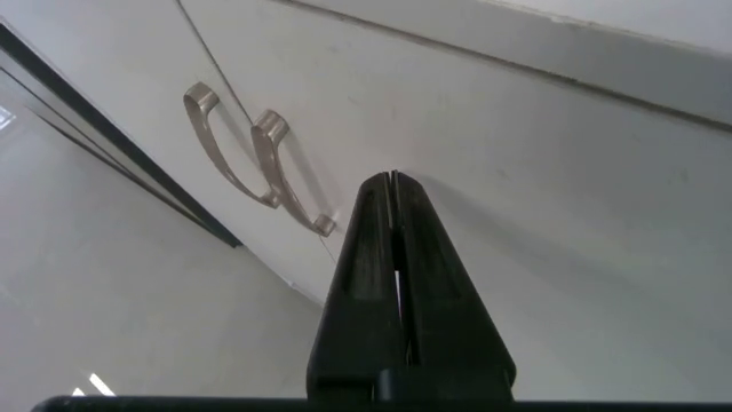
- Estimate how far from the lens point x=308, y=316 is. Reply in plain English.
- The estimated depth of point x=308, y=316 from the camera is 82 cm.
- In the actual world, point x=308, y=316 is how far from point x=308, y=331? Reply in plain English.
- A straight line from point x=308, y=316 to point x=308, y=331 would be 3 cm long.
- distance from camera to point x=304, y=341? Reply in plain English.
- The z-distance from the camera to point x=304, y=341 is 80 cm.
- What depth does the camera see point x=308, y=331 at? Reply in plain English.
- From the lens, point x=308, y=331 is about 81 cm away.
